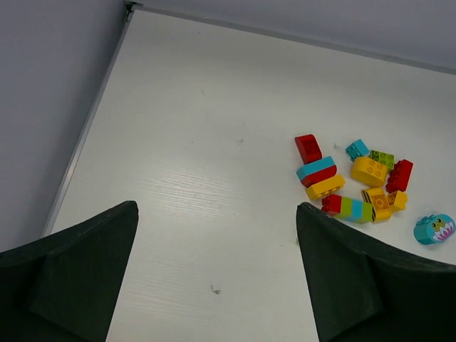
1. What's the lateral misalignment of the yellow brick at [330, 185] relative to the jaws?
right 18.9 cm
